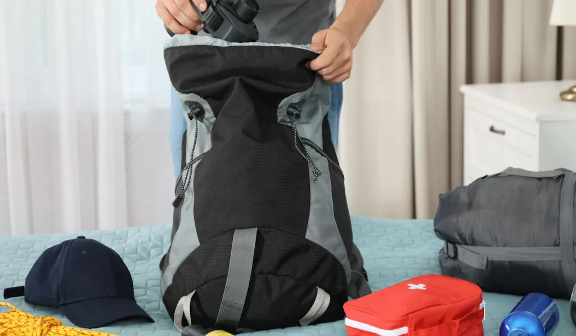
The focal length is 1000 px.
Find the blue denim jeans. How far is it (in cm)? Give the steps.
Position in the image: (182, 122)
Edge pixels: (170, 133), (341, 109)
Size in the image = sqrt((341 - 170)^2 + (133 - 109)^2) = 173 px
Actual size: about 39.3 cm
Distance = focal length * actual size / size in the image = 1000 * 39.3 / 173 = 227.2 cm
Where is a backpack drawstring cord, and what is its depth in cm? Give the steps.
Position in the image: (305, 153)
Edge pixels: (289, 104), (315, 181)
Size in the image = sqrt((315 - 289)^2 + (181 - 104)^2) = 81 px
Actual size: about 15.0 cm
Distance = focal length * actual size / size in the image = 1000 * 15.0 / 81 = 185.2 cm
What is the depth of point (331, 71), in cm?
188.1
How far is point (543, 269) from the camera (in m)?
1.886
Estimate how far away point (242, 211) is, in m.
1.764
